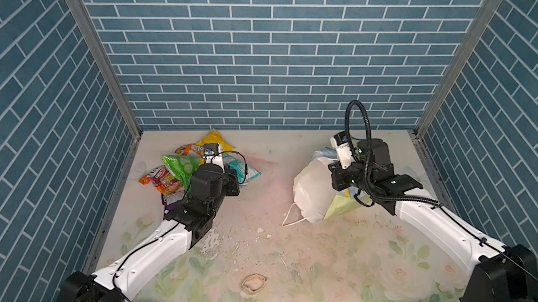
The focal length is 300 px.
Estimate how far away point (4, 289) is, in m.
0.639
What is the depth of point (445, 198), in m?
1.095
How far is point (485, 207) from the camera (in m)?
0.914
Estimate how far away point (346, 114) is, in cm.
69.2
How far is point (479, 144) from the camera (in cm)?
93.5
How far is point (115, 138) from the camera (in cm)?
113.0
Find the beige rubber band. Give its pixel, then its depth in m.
(244, 288), 0.826 m
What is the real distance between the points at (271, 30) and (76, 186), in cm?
76.6
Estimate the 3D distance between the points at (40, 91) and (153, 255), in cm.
56.5
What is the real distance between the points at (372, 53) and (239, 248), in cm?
78.5
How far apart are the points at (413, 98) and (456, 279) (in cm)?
65.5
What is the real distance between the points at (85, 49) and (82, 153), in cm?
33.7
